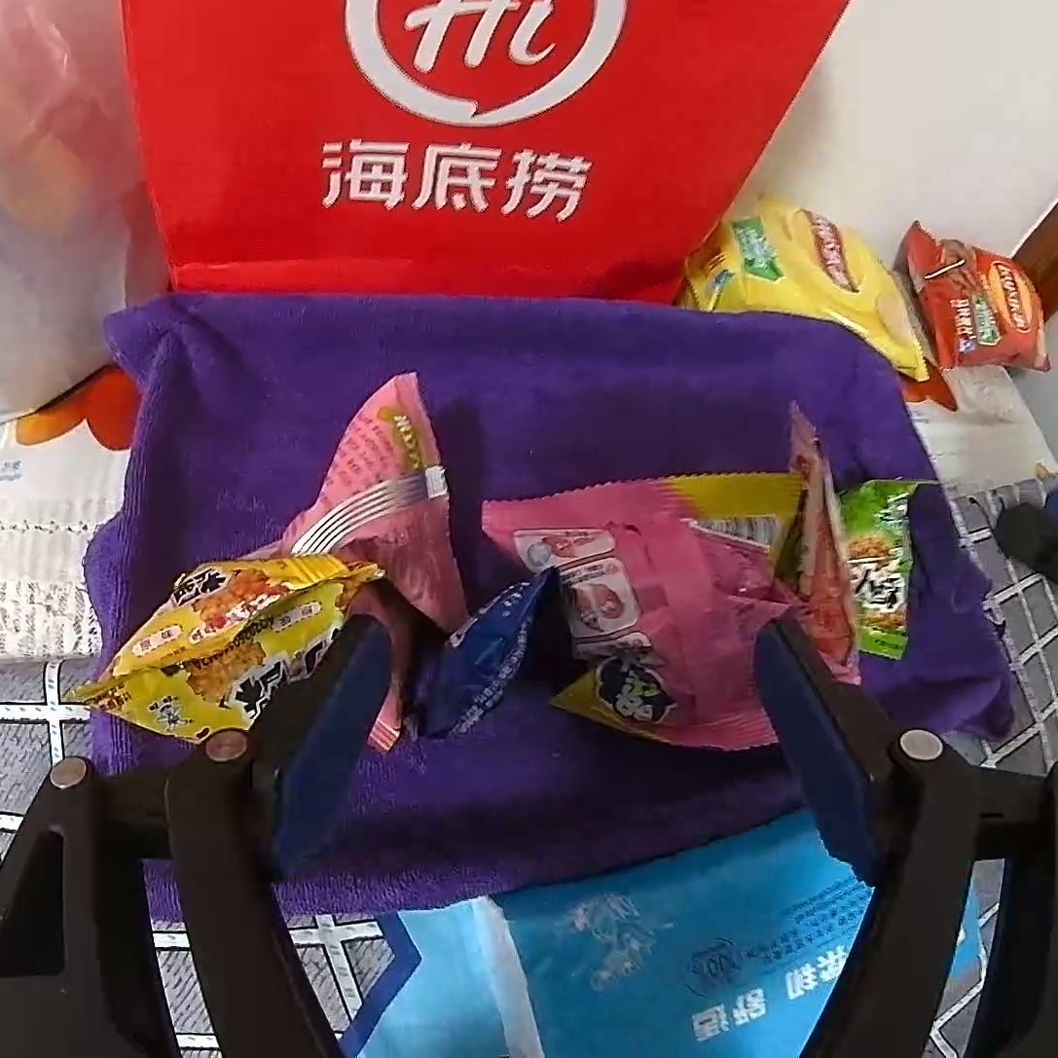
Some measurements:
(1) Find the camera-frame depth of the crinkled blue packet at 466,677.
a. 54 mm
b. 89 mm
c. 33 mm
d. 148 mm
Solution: d. 148 mm
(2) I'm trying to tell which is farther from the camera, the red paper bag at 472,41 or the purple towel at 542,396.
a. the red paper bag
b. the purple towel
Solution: b. the purple towel
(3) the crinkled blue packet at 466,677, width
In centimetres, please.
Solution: 1.9 cm.
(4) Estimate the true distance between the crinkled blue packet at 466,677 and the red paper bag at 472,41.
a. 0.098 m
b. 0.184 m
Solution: b. 0.184 m
